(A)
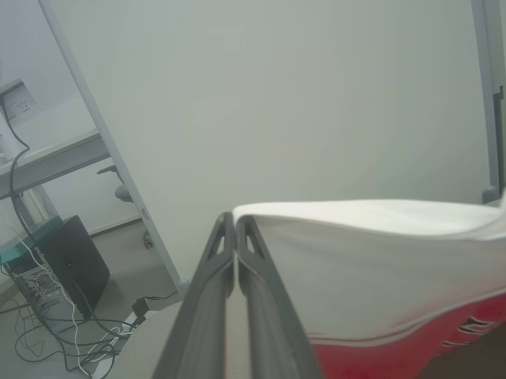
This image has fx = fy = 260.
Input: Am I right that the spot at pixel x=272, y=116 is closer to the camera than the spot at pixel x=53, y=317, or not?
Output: Yep.
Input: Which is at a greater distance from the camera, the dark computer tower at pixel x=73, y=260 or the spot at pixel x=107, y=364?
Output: The dark computer tower at pixel x=73, y=260.
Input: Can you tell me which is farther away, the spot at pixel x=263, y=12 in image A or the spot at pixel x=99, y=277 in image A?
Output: The spot at pixel x=99, y=277 in image A.
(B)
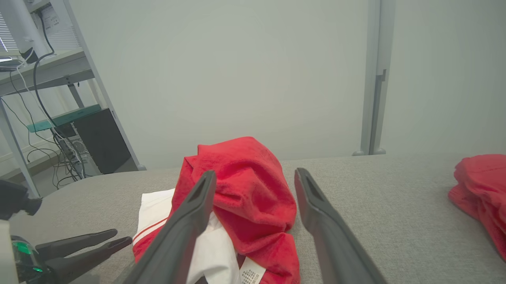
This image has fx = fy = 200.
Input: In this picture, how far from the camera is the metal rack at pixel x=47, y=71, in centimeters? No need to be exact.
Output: Approximately 73 centimeters.
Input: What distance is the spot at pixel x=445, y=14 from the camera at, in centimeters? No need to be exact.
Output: Approximately 49 centimeters.
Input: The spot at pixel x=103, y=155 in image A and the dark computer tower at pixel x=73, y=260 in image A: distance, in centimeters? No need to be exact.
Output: Approximately 86 centimeters.
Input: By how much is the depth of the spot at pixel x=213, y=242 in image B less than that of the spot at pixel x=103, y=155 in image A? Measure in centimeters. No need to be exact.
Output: 60 centimeters.
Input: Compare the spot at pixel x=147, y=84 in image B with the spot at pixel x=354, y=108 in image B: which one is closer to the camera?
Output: The spot at pixel x=354, y=108 in image B.
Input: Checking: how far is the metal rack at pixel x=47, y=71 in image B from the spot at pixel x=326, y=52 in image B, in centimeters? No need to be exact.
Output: Approximately 104 centimeters.
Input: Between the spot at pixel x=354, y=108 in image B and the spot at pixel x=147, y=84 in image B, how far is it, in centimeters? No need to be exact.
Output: Approximately 73 centimeters.
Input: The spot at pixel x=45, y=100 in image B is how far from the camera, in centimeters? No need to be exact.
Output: Approximately 139 centimeters.
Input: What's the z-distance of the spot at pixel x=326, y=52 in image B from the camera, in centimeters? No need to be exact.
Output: Approximately 58 centimeters.
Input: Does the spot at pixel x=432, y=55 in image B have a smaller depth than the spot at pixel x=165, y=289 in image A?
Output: Yep.
